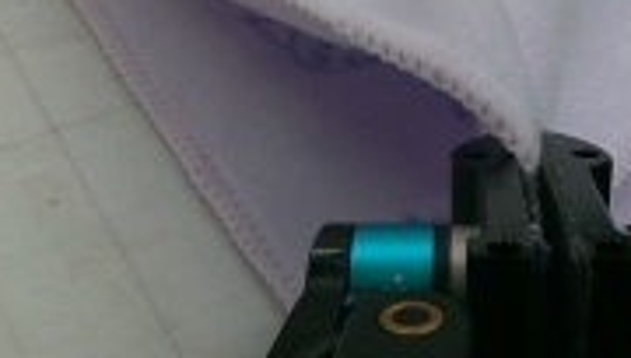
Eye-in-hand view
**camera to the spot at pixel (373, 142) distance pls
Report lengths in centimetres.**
15.9 cm.

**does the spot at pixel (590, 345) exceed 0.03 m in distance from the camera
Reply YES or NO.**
YES.

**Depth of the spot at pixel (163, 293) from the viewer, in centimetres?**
13.5 cm.

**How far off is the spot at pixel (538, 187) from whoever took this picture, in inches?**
3.8 in.

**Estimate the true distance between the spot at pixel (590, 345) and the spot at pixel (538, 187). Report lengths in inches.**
1.1 in.

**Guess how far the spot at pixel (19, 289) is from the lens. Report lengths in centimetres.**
13.4 cm.

